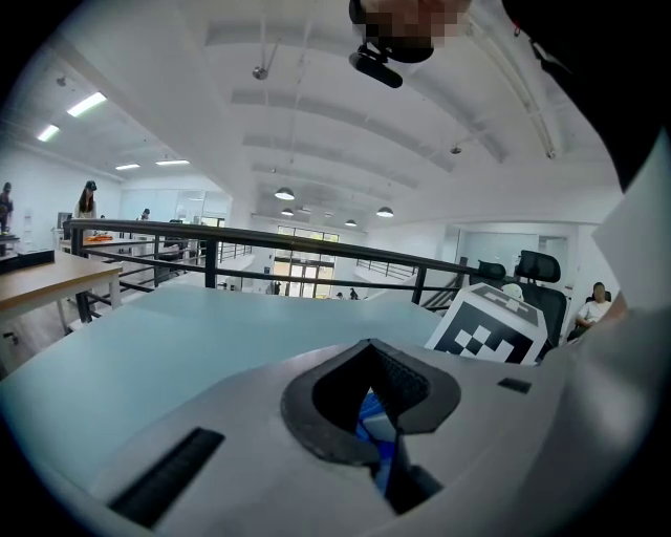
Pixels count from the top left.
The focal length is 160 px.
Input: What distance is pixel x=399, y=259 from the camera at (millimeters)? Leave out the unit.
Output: 1040
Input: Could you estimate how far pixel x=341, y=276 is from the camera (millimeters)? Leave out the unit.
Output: 7781
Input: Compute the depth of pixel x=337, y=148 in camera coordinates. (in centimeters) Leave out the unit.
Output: 387.8
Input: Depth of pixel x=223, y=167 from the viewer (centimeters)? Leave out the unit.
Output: 315.0
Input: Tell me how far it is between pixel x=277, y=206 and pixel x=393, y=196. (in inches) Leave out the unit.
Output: 197.0
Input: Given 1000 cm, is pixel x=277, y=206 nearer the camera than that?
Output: Yes.
